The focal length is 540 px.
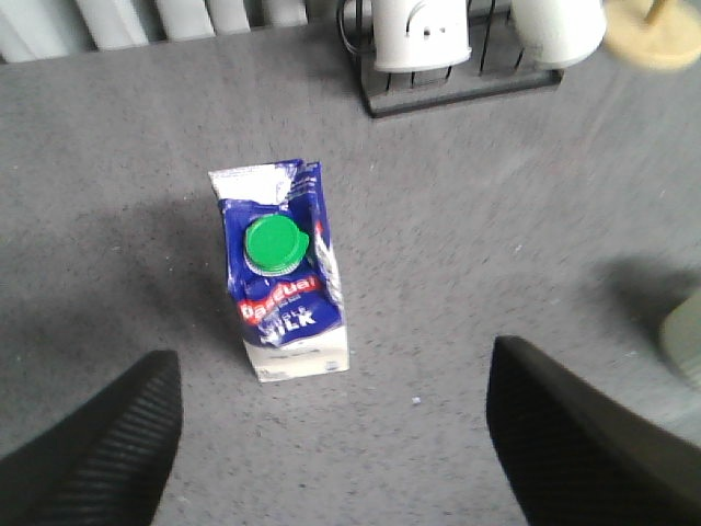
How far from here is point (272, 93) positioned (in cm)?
61.6

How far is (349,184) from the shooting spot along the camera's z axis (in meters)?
0.554

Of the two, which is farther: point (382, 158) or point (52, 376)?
point (382, 158)

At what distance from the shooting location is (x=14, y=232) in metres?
0.522

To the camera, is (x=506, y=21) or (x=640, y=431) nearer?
(x=640, y=431)

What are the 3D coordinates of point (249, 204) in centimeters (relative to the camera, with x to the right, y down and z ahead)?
(-5.8, -2.0, 30.6)

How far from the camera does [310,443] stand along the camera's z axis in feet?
1.400

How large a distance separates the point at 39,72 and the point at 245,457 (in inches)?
19.71

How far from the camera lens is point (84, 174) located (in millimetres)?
556

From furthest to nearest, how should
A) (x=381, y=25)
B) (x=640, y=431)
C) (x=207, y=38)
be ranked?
(x=207, y=38) → (x=381, y=25) → (x=640, y=431)

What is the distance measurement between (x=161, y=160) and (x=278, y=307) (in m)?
0.314

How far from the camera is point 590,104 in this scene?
0.612 metres

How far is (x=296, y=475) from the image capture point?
1.362 ft

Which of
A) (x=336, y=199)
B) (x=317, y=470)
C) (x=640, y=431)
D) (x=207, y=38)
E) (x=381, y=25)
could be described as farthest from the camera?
(x=207, y=38)

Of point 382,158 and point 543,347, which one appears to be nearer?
point 543,347

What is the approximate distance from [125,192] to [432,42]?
334 mm

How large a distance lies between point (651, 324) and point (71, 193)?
563 millimetres

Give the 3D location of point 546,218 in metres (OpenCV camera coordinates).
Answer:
(0.193, -0.020, 0.535)

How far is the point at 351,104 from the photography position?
60.9 centimetres

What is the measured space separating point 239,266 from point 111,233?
10.99 inches

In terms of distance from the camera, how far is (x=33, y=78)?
0.622 meters

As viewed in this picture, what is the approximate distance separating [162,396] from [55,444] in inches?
0.97

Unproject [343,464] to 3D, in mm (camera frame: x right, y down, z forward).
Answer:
(-6, 175, 419)
